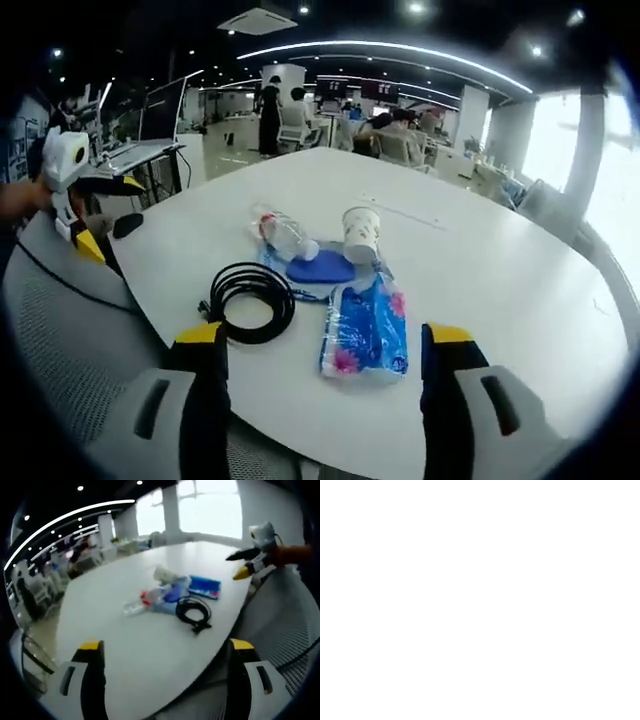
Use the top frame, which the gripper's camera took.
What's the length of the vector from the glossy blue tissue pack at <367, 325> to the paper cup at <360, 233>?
Approx. 5.9 inches.
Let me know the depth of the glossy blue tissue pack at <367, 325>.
Approx. 9.2 inches.
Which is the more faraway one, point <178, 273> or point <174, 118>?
Point <174, 118>.
